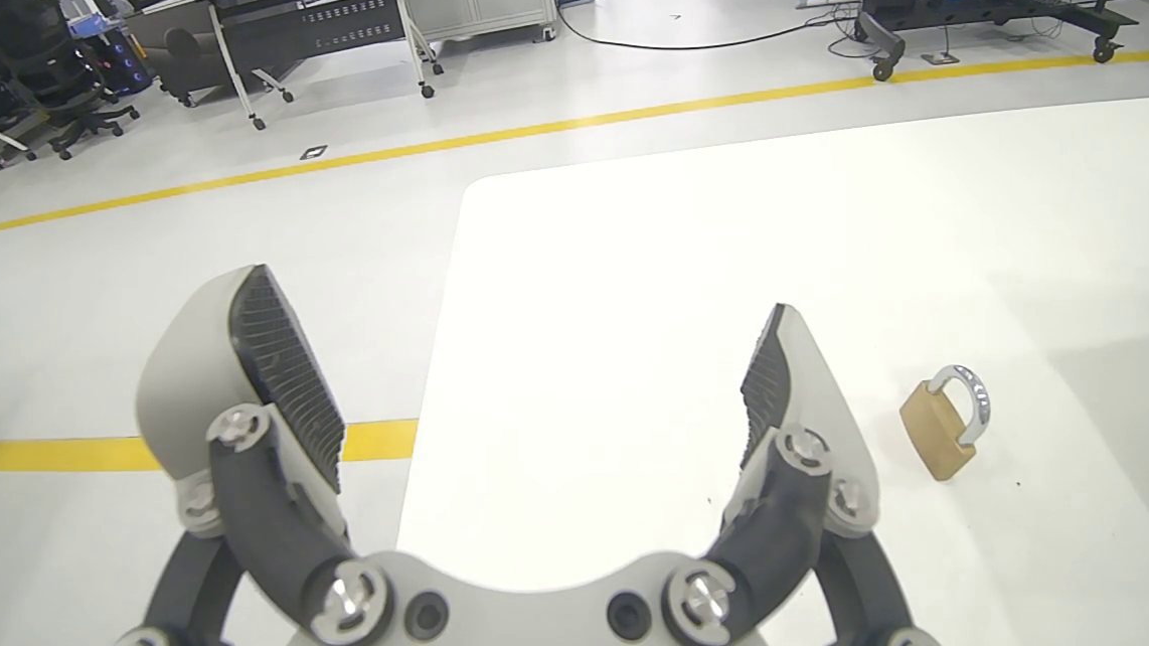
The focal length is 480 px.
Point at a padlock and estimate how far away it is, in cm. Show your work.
Location: (942, 424)
Opposite edges: (926, 380), (974, 456)
Apparent span = √((974 - 926)² + (456 - 380)²) = 90 px
True span ≈ 4.3 cm
Distance = focal length × true span / apparent span = 480 × 4.3 / 90 = 22.9 cm
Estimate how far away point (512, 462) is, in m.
0.304
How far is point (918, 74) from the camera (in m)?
1.976
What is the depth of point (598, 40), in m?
2.937
